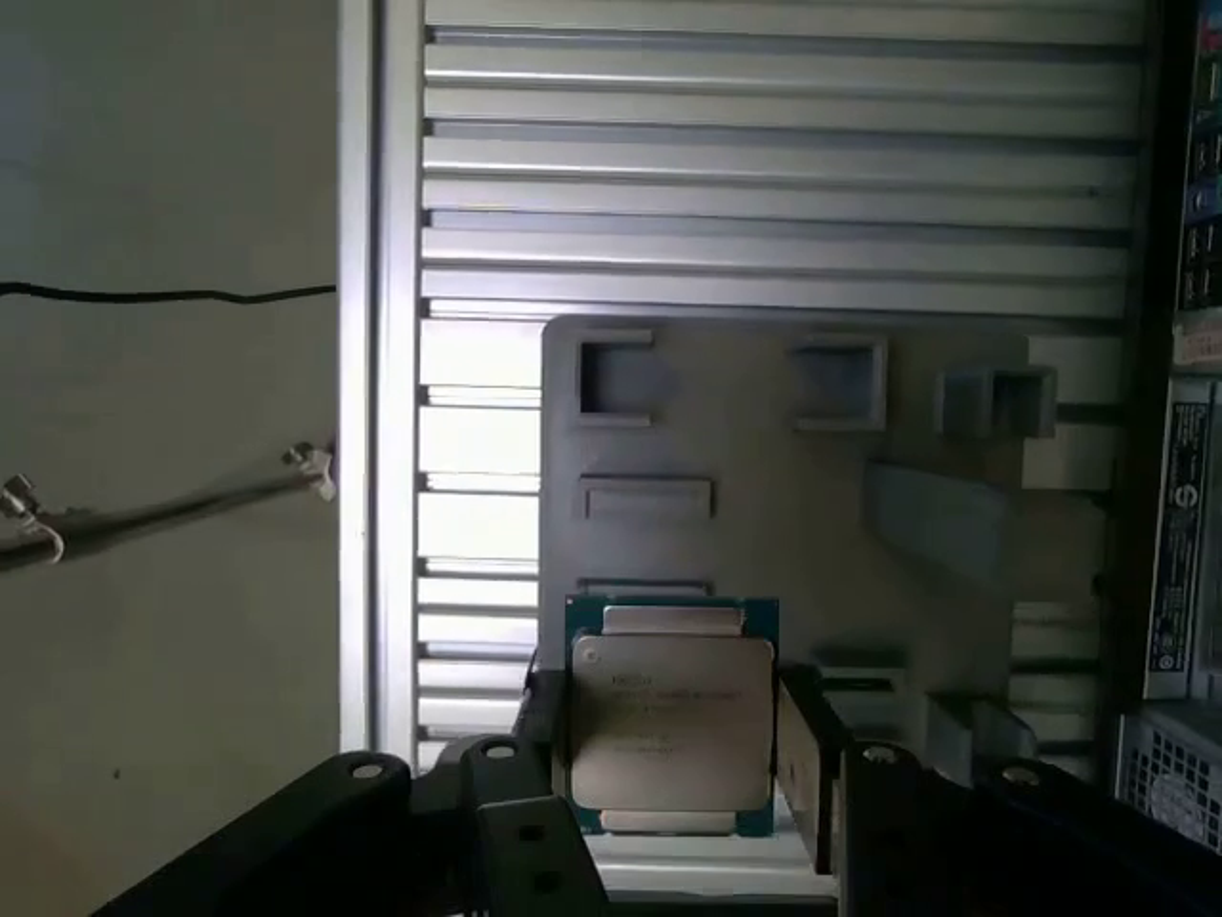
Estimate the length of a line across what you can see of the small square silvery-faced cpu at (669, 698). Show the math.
Real size ≈ 4.9 cm
Edges: (668, 832), (671, 599)
Apparent size = √((671 - 668)² + (832 - 599)²) = 233 px
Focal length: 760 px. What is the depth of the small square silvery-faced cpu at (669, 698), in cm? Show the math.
Depth = focal length · real size / apparent size = 760 · 4.9 / 233 = 16.0 cm
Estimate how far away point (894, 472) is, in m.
0.30
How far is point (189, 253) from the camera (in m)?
1.17
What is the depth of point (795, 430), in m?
0.34
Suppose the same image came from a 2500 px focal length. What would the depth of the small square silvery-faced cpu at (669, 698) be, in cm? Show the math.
Depth = focal length · real size / apparent size = 2500 · 4.9 / 233 = 52.6 cm
